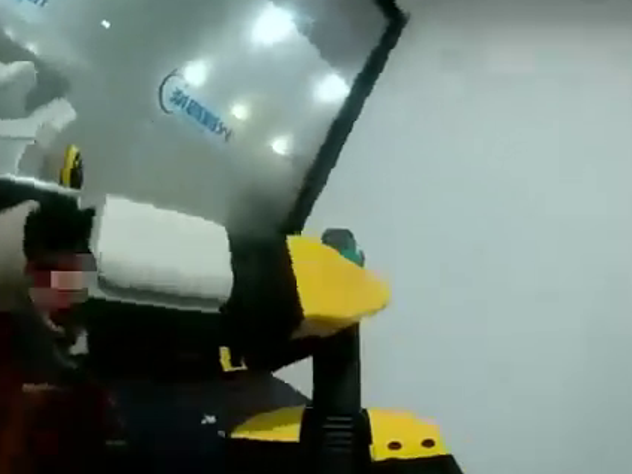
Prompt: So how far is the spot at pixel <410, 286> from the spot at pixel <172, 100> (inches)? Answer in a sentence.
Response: The 3D distance between the spot at pixel <410, 286> and the spot at pixel <172, 100> comes to 28.4 inches.

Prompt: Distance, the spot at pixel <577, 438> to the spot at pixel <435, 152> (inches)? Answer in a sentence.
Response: The 3D distance between the spot at pixel <577, 438> and the spot at pixel <435, 152> comes to 29.9 inches.

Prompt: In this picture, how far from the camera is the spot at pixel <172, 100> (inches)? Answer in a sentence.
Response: The range from the camera to the spot at pixel <172, 100> is 26.1 inches.

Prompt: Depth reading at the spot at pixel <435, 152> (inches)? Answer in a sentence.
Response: Relative to the camera, the spot at pixel <435, 152> sits at a depth of 31.1 inches.

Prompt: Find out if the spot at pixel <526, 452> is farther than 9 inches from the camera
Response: Yes.

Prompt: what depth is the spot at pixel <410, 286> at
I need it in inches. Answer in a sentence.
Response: From the viewpoint of this photo, the spot at pixel <410, 286> is 26.6 inches away.

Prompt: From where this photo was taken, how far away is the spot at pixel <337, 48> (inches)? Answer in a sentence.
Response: The estimated depth of the spot at pixel <337, 48> from the camera is 39.3 inches.

